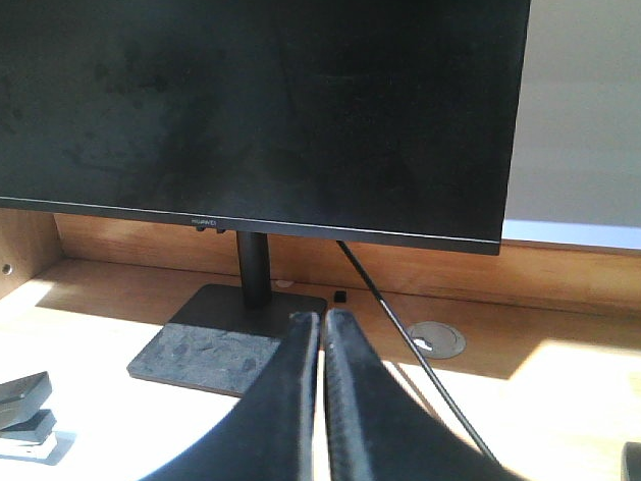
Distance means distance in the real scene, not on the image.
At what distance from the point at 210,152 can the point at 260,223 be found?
0.262ft

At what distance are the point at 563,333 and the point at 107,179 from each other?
20.38 inches

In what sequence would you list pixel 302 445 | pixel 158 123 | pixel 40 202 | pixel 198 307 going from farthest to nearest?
pixel 198 307 → pixel 40 202 → pixel 158 123 → pixel 302 445

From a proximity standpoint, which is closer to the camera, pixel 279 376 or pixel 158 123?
pixel 279 376

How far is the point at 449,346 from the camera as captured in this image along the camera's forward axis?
1.848 ft

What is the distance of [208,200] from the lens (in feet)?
1.57

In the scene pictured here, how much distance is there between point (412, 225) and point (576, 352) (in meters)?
0.26

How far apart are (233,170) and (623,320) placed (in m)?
0.48

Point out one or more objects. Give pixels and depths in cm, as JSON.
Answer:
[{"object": "stapler", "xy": [23, 404], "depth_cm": 39.0}]

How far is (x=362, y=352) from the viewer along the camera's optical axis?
96mm

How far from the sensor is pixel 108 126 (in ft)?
1.58

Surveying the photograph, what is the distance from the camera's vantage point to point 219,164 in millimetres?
462

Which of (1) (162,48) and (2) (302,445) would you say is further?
(1) (162,48)

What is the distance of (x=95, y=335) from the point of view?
23.70 inches

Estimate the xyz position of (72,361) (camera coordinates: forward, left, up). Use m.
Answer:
(0.559, 0.270, -0.132)

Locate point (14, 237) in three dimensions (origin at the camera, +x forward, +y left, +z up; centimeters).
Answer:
(69.0, 41.5, 0.4)

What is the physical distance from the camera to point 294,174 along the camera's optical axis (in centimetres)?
44.5

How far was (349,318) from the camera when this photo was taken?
0.11m
